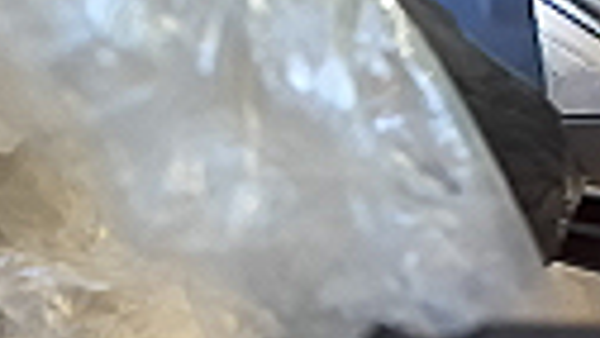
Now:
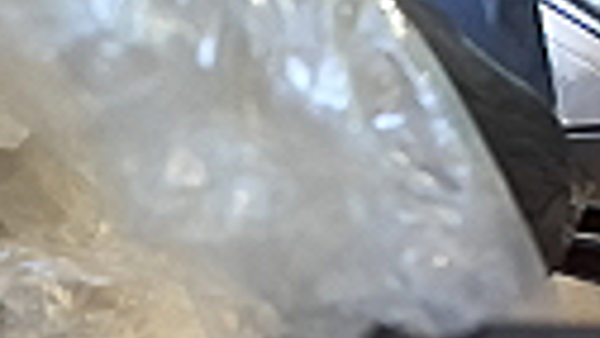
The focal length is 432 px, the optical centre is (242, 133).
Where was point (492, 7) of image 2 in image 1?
[487, 1]
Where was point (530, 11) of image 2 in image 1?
[526, 6]
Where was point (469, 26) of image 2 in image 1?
[463, 19]
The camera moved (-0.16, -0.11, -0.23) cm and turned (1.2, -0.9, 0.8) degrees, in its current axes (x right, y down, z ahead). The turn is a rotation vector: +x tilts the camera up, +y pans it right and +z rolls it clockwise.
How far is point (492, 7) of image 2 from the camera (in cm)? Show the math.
Same point in image 1: (487, 1)
Lens distortion: small
Corrected for the turn = (487, 1) rotated by (-1.2, 0.9, -0.8) degrees = (493, 6)
Disparity in x = 493 − 492 = 1 px, too small to triangulate
Estimated depth ≈ 58.7 cm
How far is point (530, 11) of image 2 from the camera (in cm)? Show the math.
Same point in image 1: (526, 6)
Lens distortion: small
Corrected for the turn = (526, 6) rotated by (-1.2, 0.9, -0.8) degrees = (532, 10)
Disparity in x = 532 − 530 = 2 px, too small to triangulate
Estimated depth ≈ 60.4 cm
